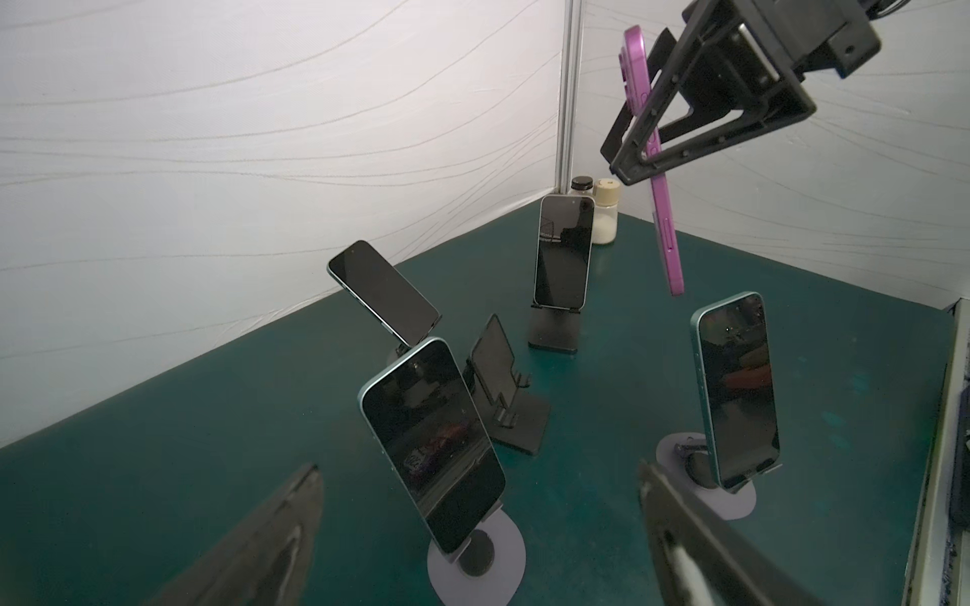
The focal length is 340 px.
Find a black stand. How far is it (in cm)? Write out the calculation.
Pixel: (553, 324)
Edges: (529, 326), (579, 333)
Span in pixels = sqrt((579 - 529)**2 + (333 - 326)**2) = 50 px
Actual span ~ 7.3 cm
Depth = focal length * actual span / span in pixels = 340 * 7.3 / 50 = 49.6 cm
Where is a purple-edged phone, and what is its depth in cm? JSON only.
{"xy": [634, 72], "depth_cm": 17.3}
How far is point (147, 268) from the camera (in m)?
0.464
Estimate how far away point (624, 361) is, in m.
0.462
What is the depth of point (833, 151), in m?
0.541
